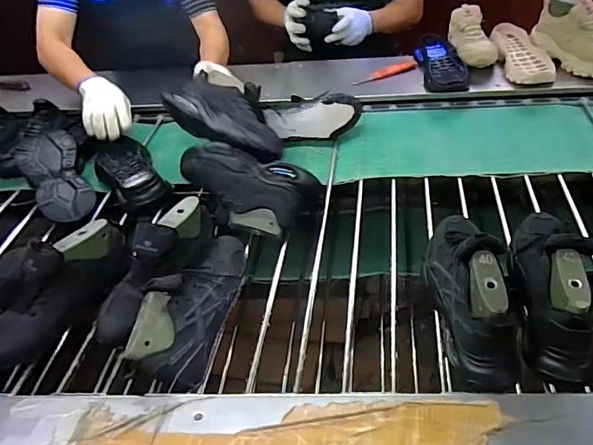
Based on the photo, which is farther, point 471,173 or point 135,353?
point 471,173

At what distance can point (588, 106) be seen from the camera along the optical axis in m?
1.13

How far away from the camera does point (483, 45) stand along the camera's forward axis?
125.8 cm

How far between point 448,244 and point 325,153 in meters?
0.52

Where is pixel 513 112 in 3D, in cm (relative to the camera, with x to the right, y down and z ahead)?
(59.0, -29.9, 117.5)

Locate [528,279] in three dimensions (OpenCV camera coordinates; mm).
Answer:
(364, 89, 677)

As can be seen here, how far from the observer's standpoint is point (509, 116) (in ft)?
3.80

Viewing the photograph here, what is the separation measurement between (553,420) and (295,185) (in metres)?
0.60

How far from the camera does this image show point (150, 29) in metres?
1.61

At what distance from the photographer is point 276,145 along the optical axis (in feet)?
3.28

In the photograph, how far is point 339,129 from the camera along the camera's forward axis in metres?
1.18

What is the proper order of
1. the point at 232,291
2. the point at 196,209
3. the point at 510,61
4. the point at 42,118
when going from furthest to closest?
1. the point at 42,118
2. the point at 510,61
3. the point at 196,209
4. the point at 232,291

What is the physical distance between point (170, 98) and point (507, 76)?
891mm

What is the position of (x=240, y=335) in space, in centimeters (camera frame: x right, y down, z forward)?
(-13.2, 28.3, 119.4)

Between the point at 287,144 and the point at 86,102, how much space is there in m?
0.53

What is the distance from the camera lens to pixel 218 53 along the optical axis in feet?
4.71

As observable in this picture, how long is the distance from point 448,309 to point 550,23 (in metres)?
1.06

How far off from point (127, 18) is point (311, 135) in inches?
32.47

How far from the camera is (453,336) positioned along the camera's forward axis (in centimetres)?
64.8

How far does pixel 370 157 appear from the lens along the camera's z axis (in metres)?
1.09

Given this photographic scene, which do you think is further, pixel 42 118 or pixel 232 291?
pixel 42 118

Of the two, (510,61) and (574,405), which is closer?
(574,405)

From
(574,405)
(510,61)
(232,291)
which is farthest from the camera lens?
(510,61)
